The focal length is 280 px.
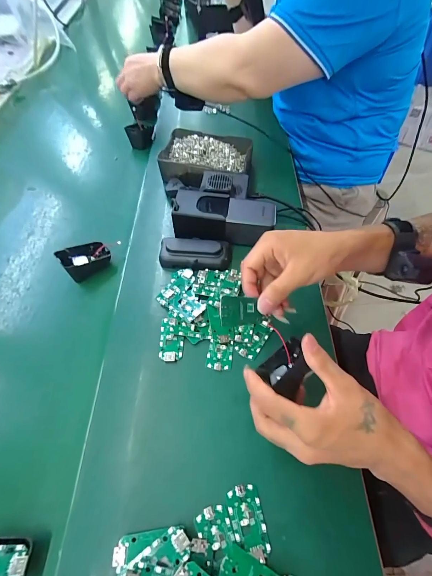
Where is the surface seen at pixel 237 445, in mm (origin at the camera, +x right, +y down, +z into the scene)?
(27, 180, 298)

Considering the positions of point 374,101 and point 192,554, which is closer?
point 192,554

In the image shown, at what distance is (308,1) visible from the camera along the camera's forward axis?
0.456m

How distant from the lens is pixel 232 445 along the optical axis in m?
0.298

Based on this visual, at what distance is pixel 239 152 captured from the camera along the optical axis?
0.592 m

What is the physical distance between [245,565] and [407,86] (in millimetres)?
807

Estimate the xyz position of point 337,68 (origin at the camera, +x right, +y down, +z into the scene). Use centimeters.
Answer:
(22.2, -38.0, 51.3)

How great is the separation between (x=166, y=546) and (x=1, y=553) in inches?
5.73

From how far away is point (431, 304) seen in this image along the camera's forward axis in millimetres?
427

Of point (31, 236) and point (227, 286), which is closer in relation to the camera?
point (227, 286)

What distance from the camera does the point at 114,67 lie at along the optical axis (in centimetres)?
165.9

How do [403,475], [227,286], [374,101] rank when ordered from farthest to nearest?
[374,101], [227,286], [403,475]

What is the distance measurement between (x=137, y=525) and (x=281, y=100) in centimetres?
77.0

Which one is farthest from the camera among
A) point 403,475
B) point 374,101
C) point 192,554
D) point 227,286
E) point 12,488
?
point 374,101

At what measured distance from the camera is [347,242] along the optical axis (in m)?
0.295

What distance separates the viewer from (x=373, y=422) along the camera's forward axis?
0.210 metres

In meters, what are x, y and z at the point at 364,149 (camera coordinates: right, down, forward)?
(0.332, -0.296, 0.611)

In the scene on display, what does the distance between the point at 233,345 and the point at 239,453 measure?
12.7 centimetres

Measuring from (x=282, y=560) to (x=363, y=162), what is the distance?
0.717 metres

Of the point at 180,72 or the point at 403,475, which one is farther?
the point at 180,72

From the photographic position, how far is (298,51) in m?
0.496

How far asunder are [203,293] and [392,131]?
1.894 feet

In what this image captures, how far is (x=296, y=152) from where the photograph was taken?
0.664 metres
